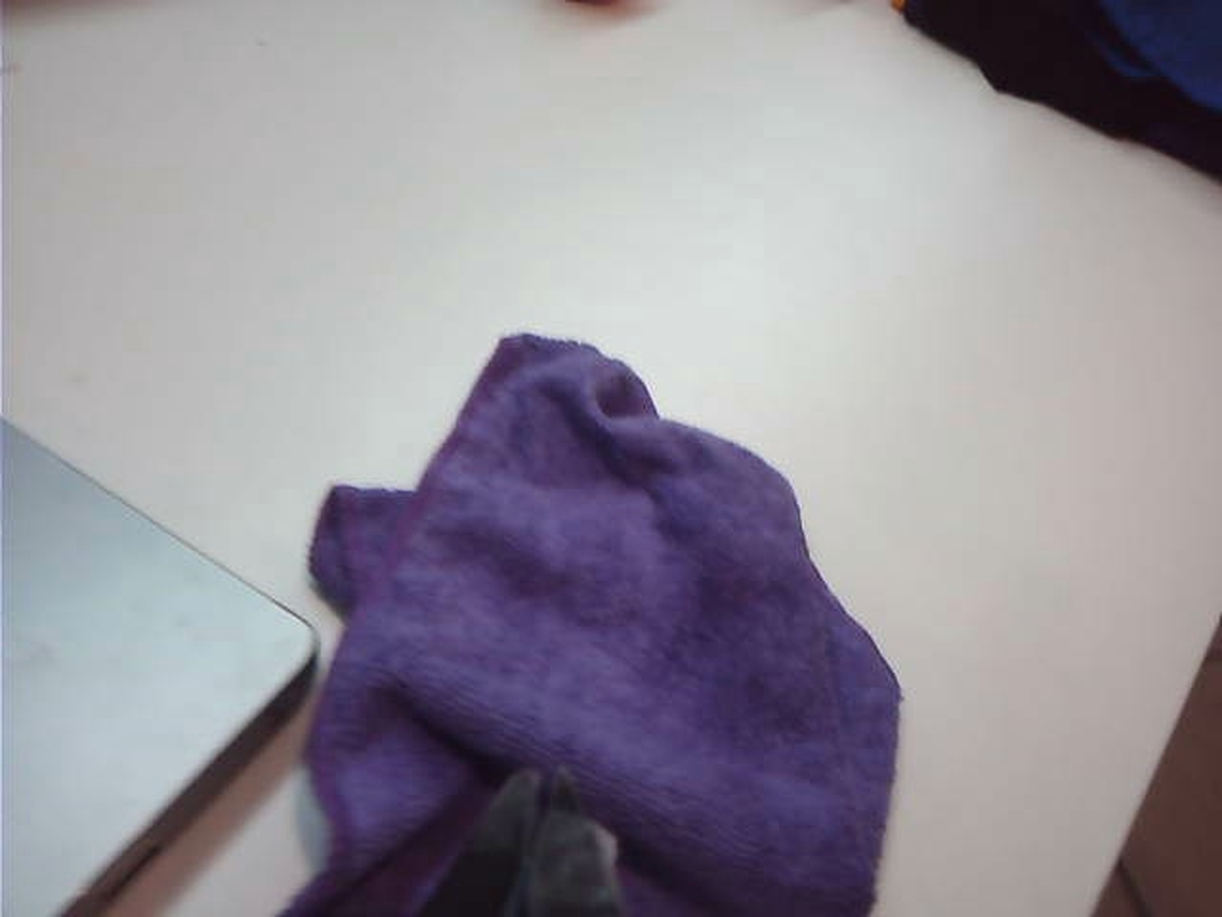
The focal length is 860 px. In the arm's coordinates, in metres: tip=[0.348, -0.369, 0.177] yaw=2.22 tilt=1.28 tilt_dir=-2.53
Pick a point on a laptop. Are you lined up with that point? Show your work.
Laptop: at (149, 667)
Where the gripper would land, going straight down: below the picture
Error right in the picture ≈ -0.095 m
Error up in the picture ≈ 0.073 m
Picture right, in the arm's axes = (cos(yaw), sin(yaw)) = (cos(2.22), sin(2.22)) = (-0.605, 0.797)
Picture up, in the arm's axes = (-sin(yaw), cos(yaw)) = (-0.797, -0.605)
Move = error right * picture right + error up * picture up = -0.095 * (-0.605, 0.797) + 0.073 * (-0.797, -0.605) = (-0.001, -0.120) m
Goal = tip + move = (0.348, -0.369) + (-0.001, -0.120) = (0.347, -0.489) m
Length of the move = sqrt((-0.001)^2 + (-0.120)^2) = 0.120 m
Lined up (within 0.02 m)? 0.120 >= 0.02, so no
